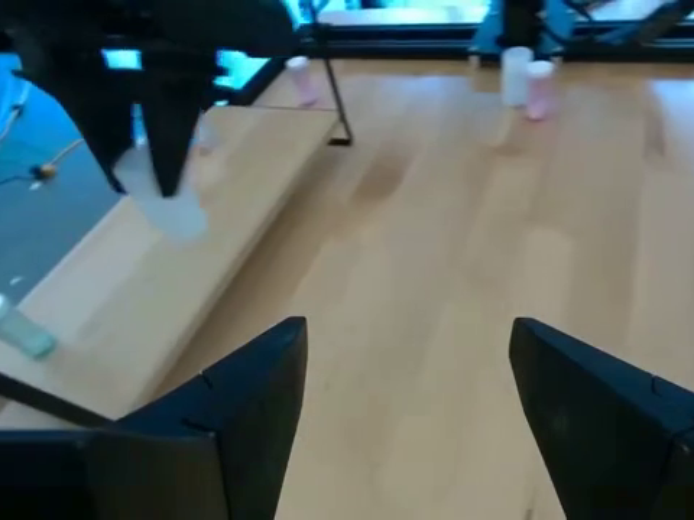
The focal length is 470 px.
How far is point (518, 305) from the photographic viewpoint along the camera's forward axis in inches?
15.22

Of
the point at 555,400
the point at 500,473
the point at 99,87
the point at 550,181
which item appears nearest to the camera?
the point at 555,400

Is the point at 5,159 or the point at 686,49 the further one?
the point at 5,159

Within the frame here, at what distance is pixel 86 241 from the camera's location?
0.497m

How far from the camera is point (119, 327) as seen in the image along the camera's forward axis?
408 millimetres

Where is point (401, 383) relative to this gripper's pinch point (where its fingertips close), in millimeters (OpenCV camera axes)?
(28, 77, 256)

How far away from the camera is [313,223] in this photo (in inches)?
20.10

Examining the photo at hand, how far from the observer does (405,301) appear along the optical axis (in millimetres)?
416

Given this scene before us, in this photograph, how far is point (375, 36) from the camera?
0.747m

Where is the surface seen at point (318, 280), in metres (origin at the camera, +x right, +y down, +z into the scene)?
(-0.027, 0.020, 0.454)

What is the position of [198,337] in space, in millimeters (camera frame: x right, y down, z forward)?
(-138, 72, 441)

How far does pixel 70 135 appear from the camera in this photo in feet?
9.069

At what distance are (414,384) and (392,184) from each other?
0.245 meters

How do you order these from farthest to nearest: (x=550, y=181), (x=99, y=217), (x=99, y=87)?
(x=99, y=217) → (x=550, y=181) → (x=99, y=87)

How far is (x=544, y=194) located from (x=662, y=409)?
0.440m

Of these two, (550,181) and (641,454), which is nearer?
(641,454)

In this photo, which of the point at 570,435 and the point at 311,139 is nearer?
the point at 570,435

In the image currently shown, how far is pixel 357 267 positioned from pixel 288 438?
1.190 ft

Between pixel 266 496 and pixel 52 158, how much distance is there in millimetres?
3032

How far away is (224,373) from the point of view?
0.078 metres

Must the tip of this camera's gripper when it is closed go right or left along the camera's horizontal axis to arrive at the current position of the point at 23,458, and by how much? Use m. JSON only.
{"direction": "left", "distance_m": 0.039}

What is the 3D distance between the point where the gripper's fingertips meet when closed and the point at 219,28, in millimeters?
169

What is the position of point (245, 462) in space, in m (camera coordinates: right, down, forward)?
(-0.015, 0.030, 0.070)

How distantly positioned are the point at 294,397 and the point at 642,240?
0.412 metres

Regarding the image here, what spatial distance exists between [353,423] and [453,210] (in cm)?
23.9

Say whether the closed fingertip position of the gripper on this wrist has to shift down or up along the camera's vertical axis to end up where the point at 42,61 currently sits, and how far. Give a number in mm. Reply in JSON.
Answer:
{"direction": "up", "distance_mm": 122}

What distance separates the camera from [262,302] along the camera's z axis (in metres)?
0.452
